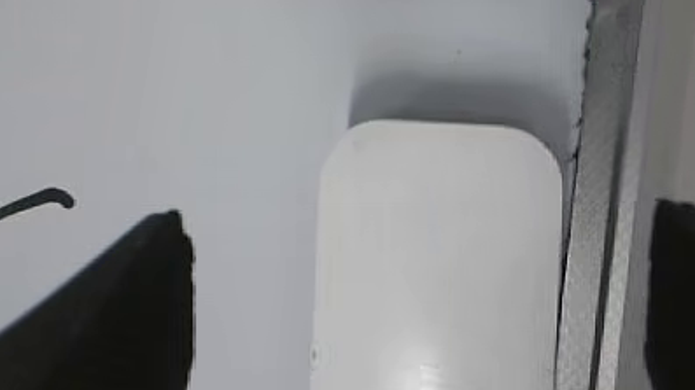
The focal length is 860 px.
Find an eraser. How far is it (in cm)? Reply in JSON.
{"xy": [428, 334], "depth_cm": 24.6}
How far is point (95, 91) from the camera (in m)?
0.249
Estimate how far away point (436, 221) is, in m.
0.243
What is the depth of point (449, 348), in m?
0.246
